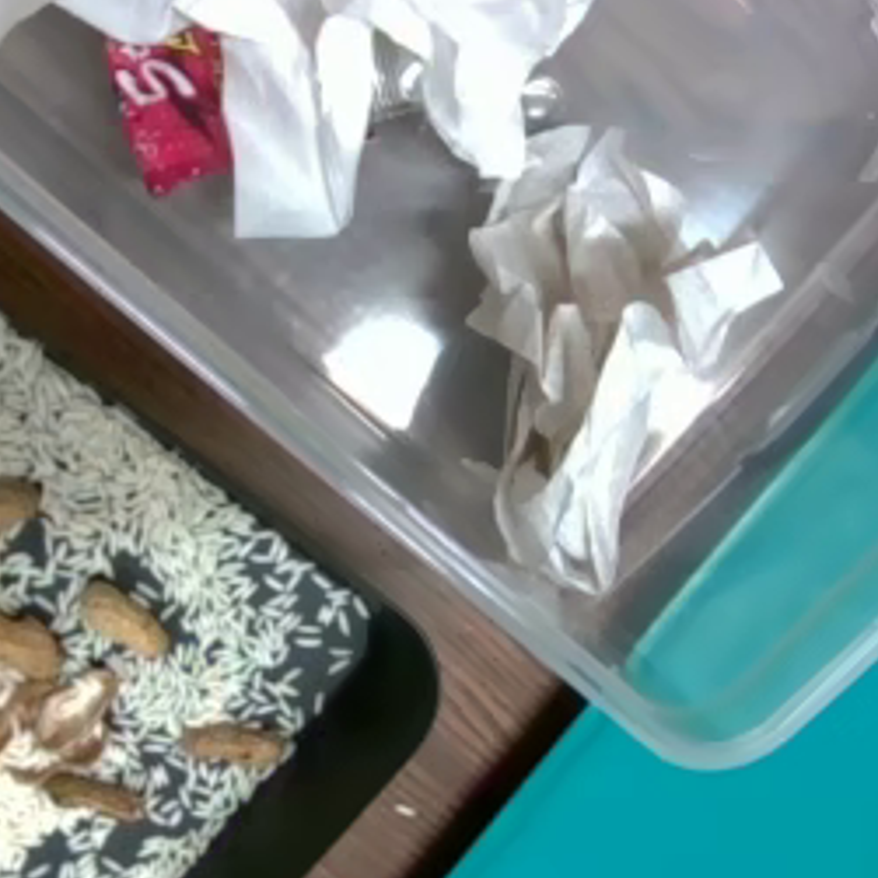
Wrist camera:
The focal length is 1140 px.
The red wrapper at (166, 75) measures 2.0 centimeters across.
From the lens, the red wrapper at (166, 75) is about 22.5 centimeters away.
